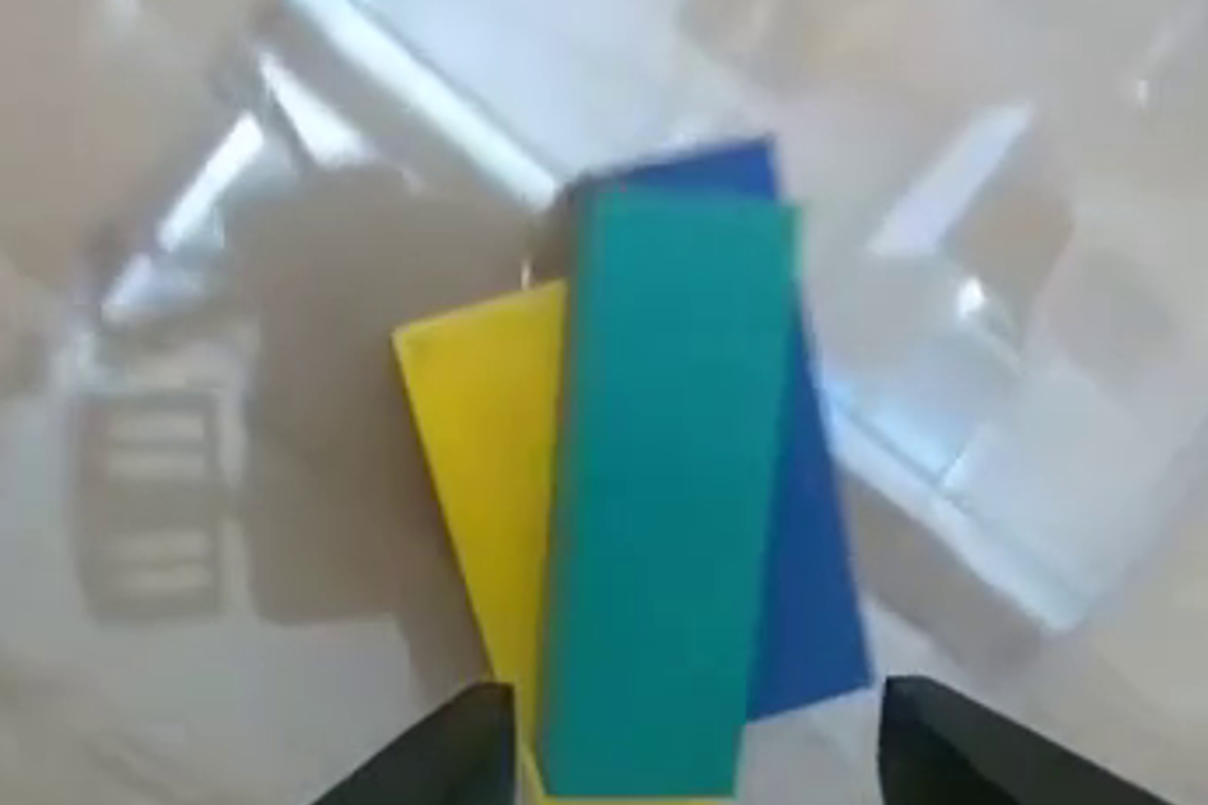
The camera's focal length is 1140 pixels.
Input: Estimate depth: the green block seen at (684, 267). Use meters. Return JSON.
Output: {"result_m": 0.138}
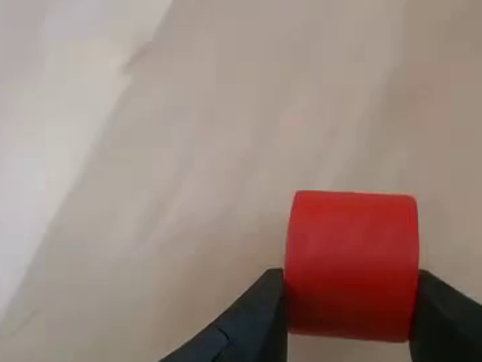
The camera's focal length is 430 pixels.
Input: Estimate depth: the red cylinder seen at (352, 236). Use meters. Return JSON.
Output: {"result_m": 0.093}
